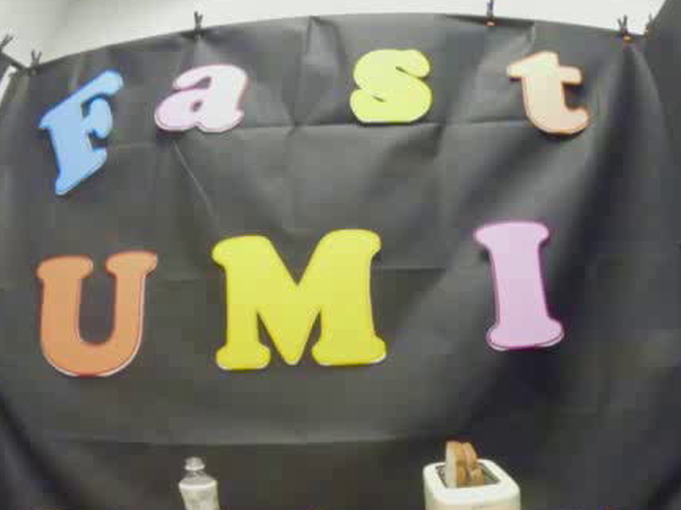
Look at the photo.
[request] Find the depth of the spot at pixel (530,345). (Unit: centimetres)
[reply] Roughly 94.0 centimetres
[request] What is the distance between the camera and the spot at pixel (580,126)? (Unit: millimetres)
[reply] Roughly 1107 millimetres
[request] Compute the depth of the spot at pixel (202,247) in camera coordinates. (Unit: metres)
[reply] Roughly 1.055 metres
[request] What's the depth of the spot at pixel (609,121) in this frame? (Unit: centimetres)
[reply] Roughly 109.2 centimetres
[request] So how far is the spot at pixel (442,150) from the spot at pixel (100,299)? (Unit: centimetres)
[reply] Roughly 84.1 centimetres
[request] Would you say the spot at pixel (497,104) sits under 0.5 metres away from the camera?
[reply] Nope
